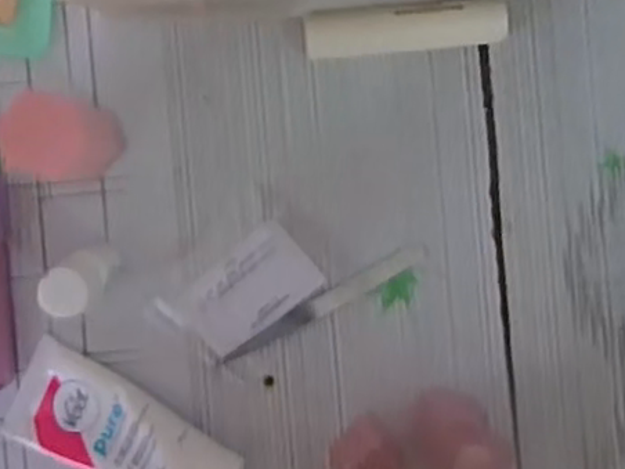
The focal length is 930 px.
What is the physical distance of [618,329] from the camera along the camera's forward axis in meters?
0.389

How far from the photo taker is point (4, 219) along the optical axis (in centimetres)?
37.2

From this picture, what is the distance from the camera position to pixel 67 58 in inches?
14.74

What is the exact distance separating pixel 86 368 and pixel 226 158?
10.4 cm

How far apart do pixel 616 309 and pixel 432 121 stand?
10.7 cm

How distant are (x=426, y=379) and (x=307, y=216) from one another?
82 mm

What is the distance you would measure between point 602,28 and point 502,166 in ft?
0.221

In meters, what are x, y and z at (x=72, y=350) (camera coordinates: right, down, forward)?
(-0.100, 0.048, 0.381)

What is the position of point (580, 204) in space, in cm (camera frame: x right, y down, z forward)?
(10.8, -1.3, 38.4)

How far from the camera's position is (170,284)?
1.255 feet

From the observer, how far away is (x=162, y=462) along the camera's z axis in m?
0.364

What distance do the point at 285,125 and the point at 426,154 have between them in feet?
0.192

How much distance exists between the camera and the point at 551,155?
382 mm

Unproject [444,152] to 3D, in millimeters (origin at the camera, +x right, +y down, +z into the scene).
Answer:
(53, -33, 380)

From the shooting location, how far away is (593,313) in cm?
38.7

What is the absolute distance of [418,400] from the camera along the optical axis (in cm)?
38.6

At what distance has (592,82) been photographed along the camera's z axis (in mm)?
379

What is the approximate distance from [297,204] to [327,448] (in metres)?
0.102
